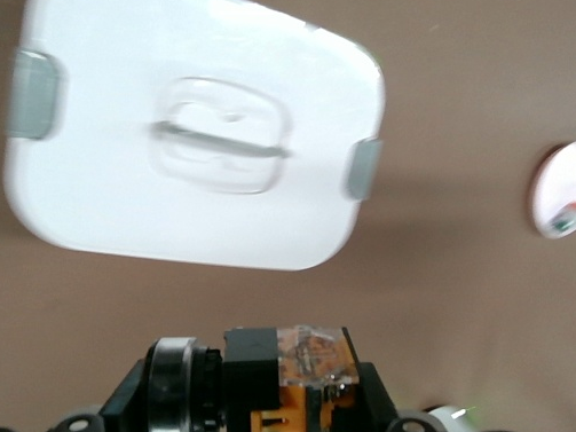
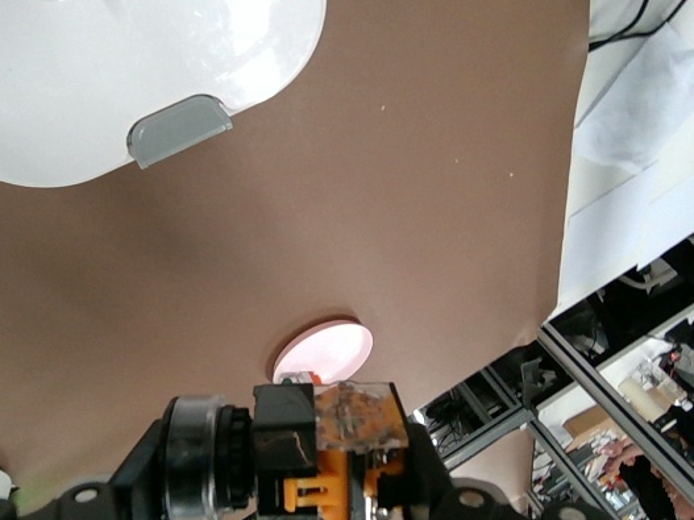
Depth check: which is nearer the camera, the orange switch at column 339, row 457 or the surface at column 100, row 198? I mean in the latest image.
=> orange switch at column 339, row 457
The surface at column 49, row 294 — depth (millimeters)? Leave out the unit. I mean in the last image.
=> 528
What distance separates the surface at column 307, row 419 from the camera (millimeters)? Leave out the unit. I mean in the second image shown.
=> 136
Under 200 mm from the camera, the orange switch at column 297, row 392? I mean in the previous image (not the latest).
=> yes
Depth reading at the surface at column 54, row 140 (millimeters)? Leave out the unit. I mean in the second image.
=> 282
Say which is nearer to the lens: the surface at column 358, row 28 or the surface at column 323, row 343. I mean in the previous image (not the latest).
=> surface at column 323, row 343
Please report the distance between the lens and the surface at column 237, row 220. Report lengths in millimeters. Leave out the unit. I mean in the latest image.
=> 588
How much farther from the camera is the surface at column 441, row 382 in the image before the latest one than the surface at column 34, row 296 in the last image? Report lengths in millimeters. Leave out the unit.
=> 335
